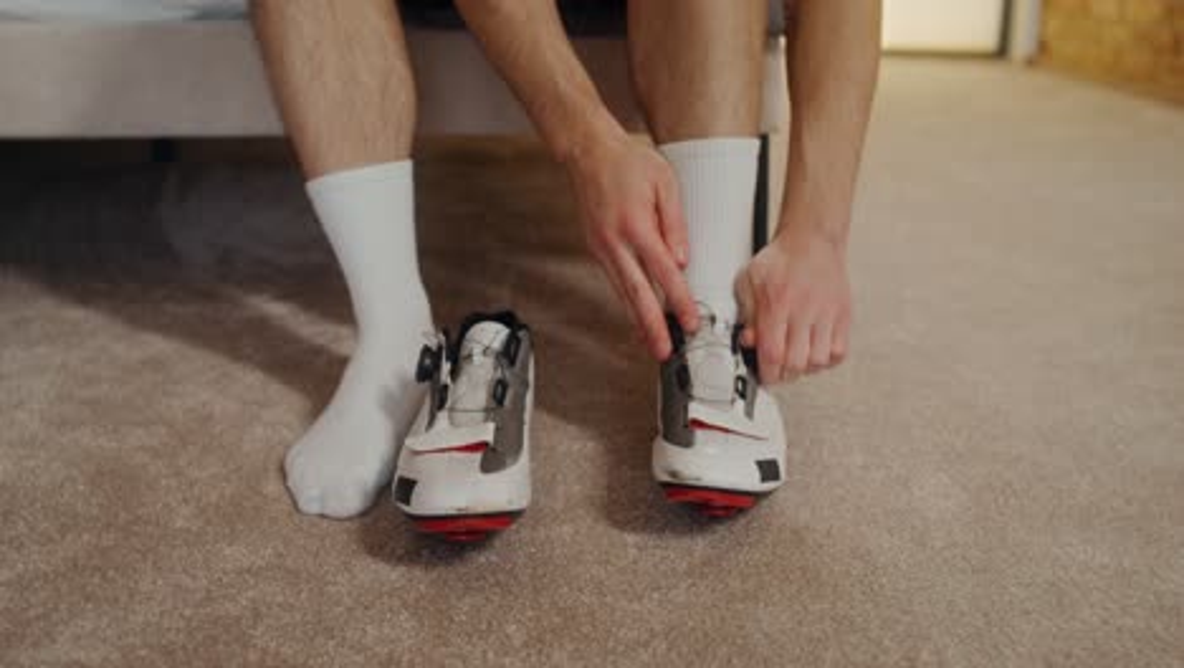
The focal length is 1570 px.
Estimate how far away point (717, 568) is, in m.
1.09
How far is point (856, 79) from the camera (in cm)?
123.6
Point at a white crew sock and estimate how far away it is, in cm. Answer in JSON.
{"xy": [380, 340], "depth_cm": 125.9}
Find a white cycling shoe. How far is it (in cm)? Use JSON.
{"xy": [471, 431], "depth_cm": 112.7}
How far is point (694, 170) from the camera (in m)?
1.21
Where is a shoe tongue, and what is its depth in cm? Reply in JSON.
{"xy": [476, 373], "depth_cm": 117.4}
